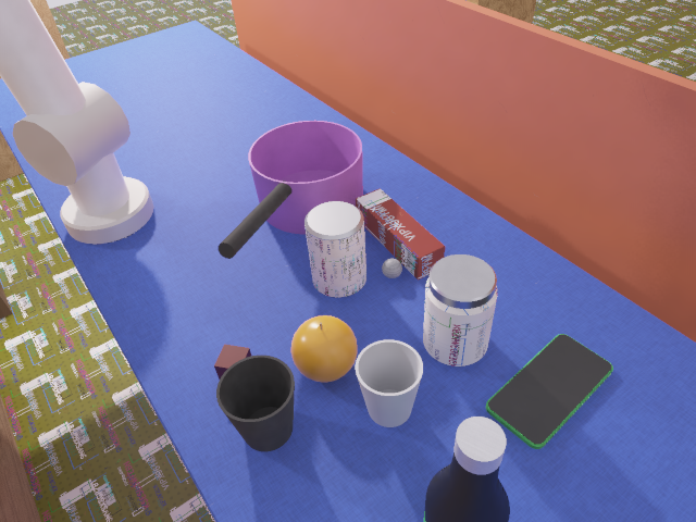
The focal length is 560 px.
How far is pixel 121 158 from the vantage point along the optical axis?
1.03 m

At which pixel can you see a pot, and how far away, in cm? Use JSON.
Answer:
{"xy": [299, 163], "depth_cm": 94.4}

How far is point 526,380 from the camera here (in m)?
0.63

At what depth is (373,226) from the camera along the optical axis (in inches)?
32.17

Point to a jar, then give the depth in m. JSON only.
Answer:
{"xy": [459, 309], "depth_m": 0.589}

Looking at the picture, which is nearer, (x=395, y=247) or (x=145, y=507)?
(x=395, y=247)

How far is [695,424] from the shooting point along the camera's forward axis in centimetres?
58.8

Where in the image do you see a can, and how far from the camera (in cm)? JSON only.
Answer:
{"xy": [336, 248], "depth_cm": 68.0}

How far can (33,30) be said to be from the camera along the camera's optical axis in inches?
27.31

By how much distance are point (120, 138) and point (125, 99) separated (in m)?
0.44

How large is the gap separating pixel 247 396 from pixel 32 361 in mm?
1490

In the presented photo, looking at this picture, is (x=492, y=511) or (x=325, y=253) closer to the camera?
(x=492, y=511)

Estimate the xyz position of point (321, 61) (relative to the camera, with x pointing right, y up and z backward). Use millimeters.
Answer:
(-61, 460, -1295)

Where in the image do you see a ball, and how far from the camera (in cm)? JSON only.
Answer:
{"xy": [392, 268], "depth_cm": 74.7}

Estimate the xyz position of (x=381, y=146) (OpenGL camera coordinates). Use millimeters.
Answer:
(59, 205, -1005)

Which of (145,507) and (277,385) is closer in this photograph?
(277,385)

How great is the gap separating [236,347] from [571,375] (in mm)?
382

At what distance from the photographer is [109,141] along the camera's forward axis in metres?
0.79

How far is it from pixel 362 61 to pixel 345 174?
469 mm

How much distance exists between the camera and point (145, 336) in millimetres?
718

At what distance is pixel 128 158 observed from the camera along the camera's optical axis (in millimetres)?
1025
